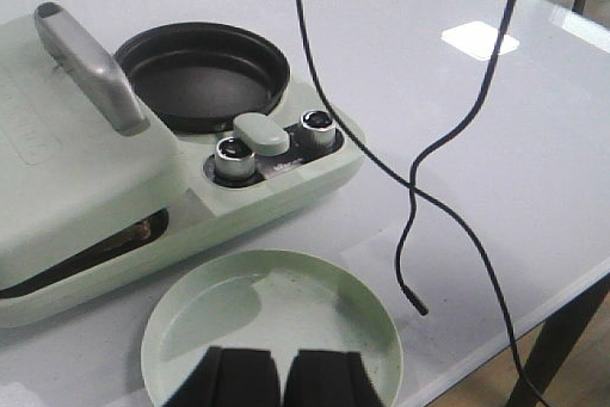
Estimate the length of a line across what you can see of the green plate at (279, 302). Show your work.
Physical size ≈ 18.4 cm
Edge pixels: (146, 329), (395, 329)
Size in the image = 395 - 146 = 249 px
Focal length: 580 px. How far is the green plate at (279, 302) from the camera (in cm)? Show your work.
Depth = focal length × physical size / size in the image = 580 × 18.4 / 249 = 42.9 cm
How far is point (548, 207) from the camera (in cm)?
57.0
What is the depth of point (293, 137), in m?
0.514
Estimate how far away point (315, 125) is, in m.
0.511
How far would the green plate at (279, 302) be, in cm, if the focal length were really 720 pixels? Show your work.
Depth = focal length × physical size / size in the image = 720 × 18.4 / 249 = 53.2 cm
